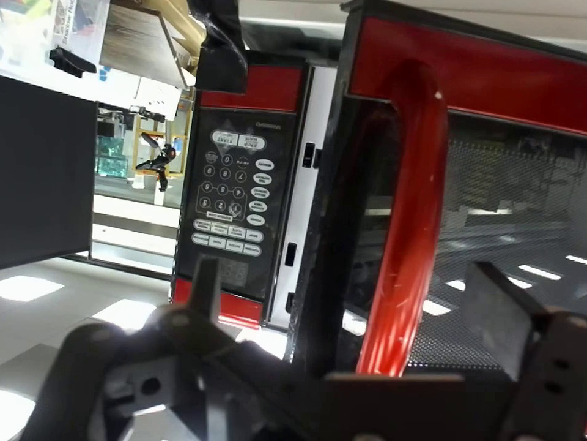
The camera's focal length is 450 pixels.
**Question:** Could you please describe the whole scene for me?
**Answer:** A gripper is positioned in front of a microwave with a keypad and a curved handle, and the view is turned on its side. Behind it is an indoor room with bright ceiling lights, a dark panel and some equipment in the background.

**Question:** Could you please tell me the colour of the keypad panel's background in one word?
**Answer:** Black

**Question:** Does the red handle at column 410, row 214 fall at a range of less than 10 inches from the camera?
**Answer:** Yes.

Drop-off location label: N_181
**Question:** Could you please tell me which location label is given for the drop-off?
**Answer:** The drop-off location label is N_181.

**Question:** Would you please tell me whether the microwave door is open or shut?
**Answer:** The microwave door is open.

